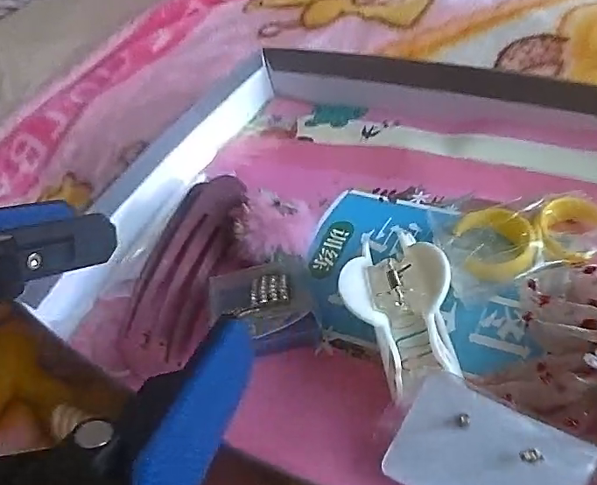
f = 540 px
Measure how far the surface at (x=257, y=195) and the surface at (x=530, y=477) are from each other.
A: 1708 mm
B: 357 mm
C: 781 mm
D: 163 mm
D

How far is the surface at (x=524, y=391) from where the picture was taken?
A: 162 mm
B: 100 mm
A

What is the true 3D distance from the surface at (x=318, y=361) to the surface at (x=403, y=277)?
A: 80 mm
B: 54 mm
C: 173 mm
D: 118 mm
B

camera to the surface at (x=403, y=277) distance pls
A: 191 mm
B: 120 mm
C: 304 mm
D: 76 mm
A

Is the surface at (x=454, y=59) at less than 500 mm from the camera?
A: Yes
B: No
A

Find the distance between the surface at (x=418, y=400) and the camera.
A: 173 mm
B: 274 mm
A

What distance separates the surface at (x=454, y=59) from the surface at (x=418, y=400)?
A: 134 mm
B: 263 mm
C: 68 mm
B

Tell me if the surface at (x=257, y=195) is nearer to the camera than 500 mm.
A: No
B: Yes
B

